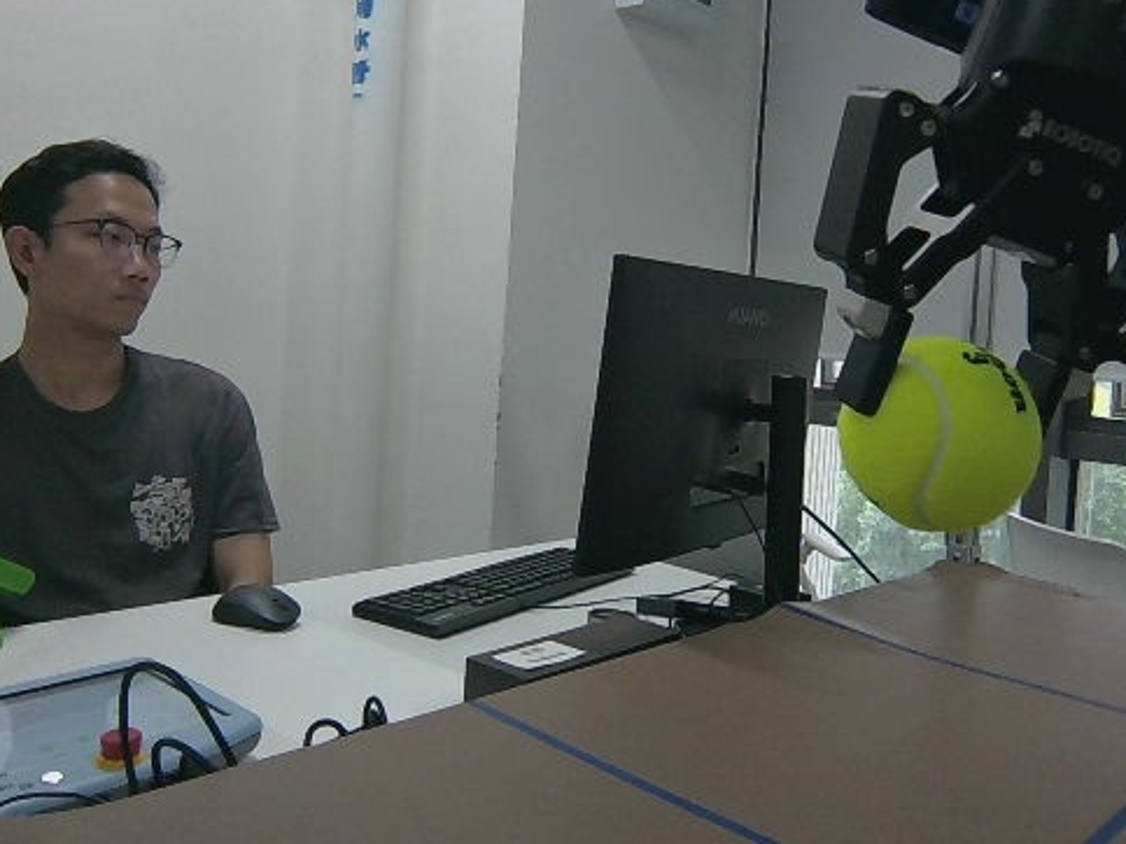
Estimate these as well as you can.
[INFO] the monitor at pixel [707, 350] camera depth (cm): 119
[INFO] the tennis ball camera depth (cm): 36
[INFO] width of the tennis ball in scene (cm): 6
